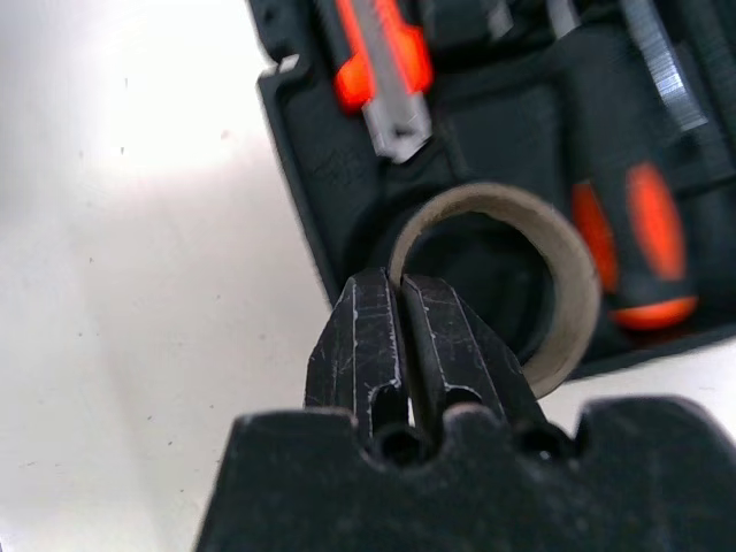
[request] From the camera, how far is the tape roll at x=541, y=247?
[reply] Maybe 12.8 cm.
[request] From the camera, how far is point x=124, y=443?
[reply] Maybe 14.7 cm.
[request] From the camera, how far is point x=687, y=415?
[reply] Maybe 6.0 cm.
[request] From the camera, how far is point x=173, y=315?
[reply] Maybe 15.1 cm.
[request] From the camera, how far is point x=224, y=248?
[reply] Maybe 15.2 cm.
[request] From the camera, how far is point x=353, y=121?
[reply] Maybe 13.5 cm.
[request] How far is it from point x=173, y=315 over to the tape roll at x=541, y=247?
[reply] They're about 11.7 cm apart.
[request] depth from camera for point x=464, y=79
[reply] 13.6 cm from the camera.
